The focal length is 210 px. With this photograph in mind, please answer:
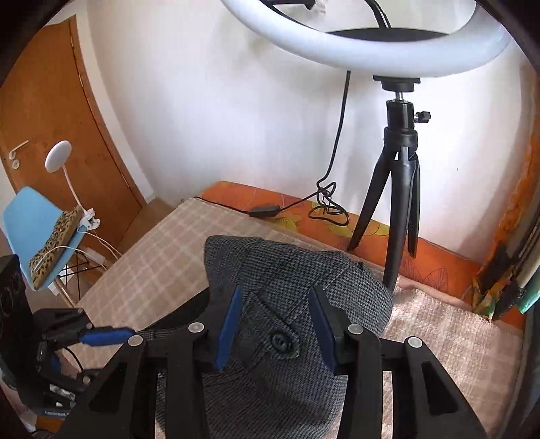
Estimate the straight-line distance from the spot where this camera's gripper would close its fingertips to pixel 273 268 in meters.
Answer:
0.036

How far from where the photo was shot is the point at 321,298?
99mm

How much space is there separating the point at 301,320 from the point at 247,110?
13.05 inches

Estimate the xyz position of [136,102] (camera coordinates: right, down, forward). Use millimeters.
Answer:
(-571, -549, 613)

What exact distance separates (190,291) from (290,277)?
19.2 centimetres

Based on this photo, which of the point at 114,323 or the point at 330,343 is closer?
the point at 330,343

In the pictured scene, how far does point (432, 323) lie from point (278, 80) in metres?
0.359

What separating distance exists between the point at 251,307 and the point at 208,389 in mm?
99

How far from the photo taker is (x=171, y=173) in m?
0.838

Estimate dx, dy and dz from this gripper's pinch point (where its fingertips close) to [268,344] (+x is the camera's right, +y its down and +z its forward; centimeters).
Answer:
(-0.4, 5.0, 1.9)

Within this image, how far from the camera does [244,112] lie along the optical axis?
32.5 cm

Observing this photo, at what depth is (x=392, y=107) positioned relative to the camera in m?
0.116

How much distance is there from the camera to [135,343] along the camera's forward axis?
0.062 m

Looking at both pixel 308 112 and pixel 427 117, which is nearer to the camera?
pixel 427 117

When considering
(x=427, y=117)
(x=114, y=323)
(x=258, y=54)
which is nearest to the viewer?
(x=427, y=117)

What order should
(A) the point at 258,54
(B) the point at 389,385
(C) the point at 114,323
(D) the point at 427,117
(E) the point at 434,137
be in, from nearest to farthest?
1. (D) the point at 427,117
2. (B) the point at 389,385
3. (E) the point at 434,137
4. (A) the point at 258,54
5. (C) the point at 114,323

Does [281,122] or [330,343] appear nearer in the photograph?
[330,343]

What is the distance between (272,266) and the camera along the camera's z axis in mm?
165

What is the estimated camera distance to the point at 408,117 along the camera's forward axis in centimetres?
11.6

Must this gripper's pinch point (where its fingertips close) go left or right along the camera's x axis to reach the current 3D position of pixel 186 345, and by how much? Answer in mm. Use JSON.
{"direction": "left", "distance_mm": 32}

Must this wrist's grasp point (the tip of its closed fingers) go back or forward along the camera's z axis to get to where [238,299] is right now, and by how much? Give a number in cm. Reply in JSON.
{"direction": "back", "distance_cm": 2.7}

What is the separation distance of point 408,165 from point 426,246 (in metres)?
0.169

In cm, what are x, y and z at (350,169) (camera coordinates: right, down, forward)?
(10.8, -8.8, 27.0)

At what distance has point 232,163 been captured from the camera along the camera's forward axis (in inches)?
18.23

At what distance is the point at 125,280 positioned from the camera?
339mm

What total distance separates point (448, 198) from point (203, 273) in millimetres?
352

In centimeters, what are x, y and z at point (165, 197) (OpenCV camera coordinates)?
(-70.3, -23.3, 124.3)
